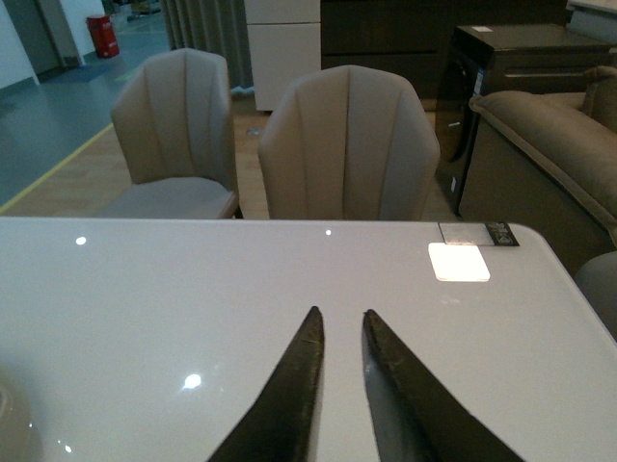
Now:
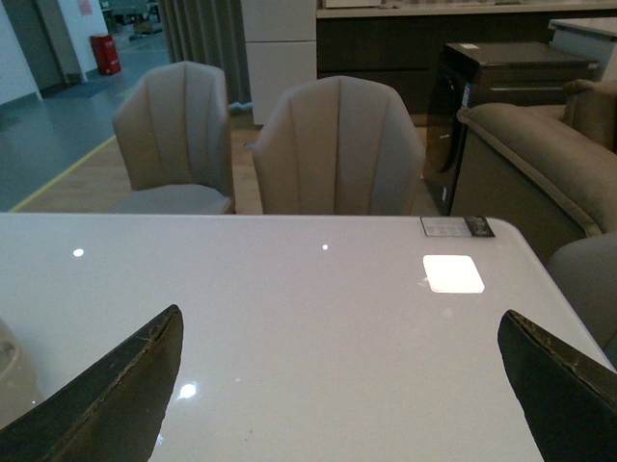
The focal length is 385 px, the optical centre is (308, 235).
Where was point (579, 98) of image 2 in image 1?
[600, 86]
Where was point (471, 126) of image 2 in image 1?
[484, 115]
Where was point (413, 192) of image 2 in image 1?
[426, 190]
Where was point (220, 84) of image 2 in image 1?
[222, 73]
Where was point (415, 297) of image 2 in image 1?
[433, 313]
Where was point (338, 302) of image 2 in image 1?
[352, 318]
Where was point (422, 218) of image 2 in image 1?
[440, 224]
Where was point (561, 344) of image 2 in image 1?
on the gripper
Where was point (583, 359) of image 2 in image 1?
on the gripper
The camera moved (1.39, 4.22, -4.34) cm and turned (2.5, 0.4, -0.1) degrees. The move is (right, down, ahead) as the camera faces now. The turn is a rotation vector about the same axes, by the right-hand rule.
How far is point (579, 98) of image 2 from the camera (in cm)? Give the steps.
Match in image 1: (600, 86)
Lens distortion: small
With the camera's turn undone = (600, 86) rotated by (-2.5, -0.4, 0.1) degrees = (592, 106)
Disparity in x = 592 - 579 = 13 px
Pixels from centre = 592 - 308 = 284 px
Depth = (focal length * move right - pixels from centre * move ahead) / disparity = (385 * 1.39 - 284 * (-4.34)) / 13 = (535.15 - (-1232.56)) / 13 = 1767.71 / 13 = 136.0 cm
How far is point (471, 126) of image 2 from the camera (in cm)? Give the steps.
Match in image 1: (484, 115)
Lens distortion: small
With the camera's turn undone = (484, 115) rotated by (-2.5, -0.4, 0.1) degrees = (479, 134)
Disparity in x = 479 - 471 = 8 px, too small to triangulate
Depth: about 158.5 cm
